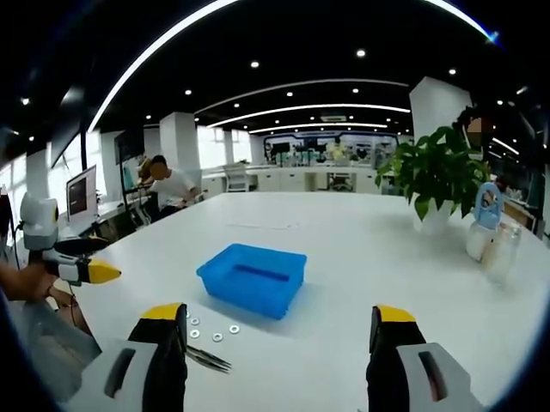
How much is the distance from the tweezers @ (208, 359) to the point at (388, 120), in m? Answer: About 5.844m, straight-line.
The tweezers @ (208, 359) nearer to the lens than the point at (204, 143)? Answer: yes
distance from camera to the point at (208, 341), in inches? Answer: It's roughly 8.2in from the lens.
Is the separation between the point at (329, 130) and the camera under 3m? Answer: no
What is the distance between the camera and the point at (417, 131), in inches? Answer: It's 80.7in away.
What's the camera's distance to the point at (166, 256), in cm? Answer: Roughly 44.9cm from the viewpoint.
